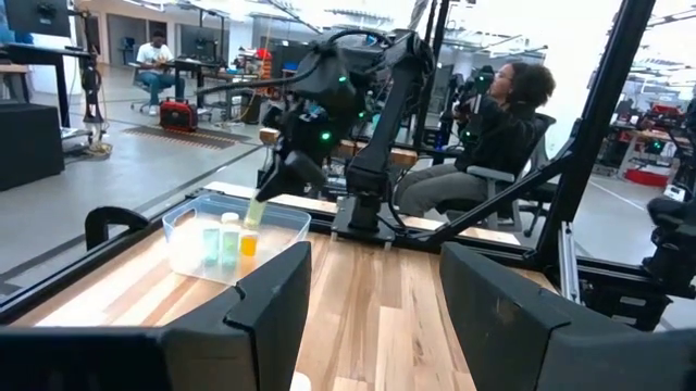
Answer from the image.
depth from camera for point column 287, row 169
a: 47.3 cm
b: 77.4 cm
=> a
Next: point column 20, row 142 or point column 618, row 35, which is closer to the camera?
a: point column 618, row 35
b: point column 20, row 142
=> a
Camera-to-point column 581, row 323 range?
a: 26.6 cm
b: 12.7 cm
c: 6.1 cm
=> c
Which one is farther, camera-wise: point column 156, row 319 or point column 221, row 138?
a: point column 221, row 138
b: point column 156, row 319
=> a
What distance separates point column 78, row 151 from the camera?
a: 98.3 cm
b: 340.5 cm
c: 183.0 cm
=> b
